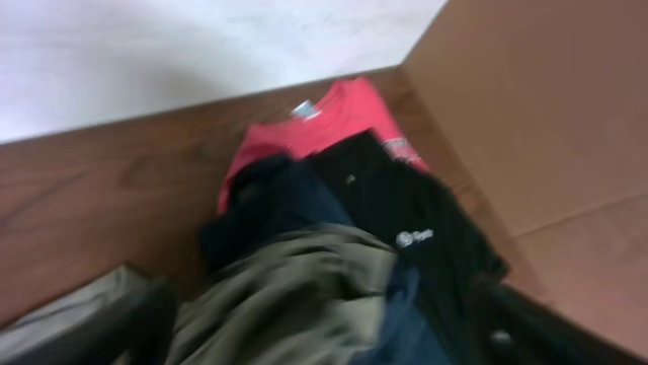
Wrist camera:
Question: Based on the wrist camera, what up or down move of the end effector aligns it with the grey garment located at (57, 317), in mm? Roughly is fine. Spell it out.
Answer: Down by two hundred three millimetres

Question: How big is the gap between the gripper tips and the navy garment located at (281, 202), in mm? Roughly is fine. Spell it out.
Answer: Three hundred twenty millimetres

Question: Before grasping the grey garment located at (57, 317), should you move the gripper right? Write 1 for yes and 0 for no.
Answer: 0

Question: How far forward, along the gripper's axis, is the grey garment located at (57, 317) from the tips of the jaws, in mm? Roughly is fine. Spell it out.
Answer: One hundred seventy-nine millimetres

